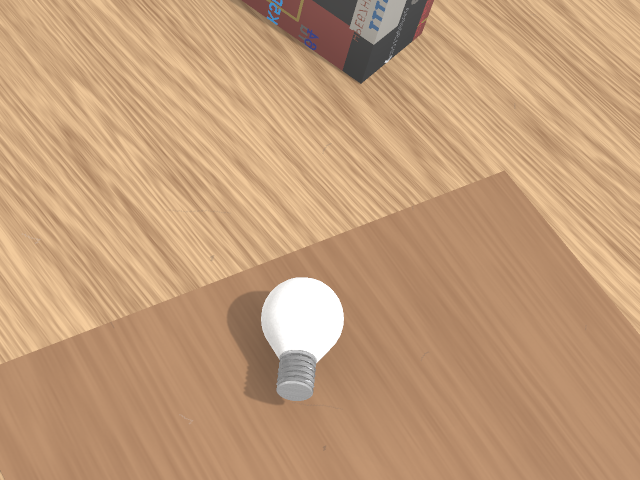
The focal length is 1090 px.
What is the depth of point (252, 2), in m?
0.534
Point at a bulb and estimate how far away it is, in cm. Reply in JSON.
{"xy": [301, 331], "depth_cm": 39.9}
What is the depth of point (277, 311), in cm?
40.3
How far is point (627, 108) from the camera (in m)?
0.550
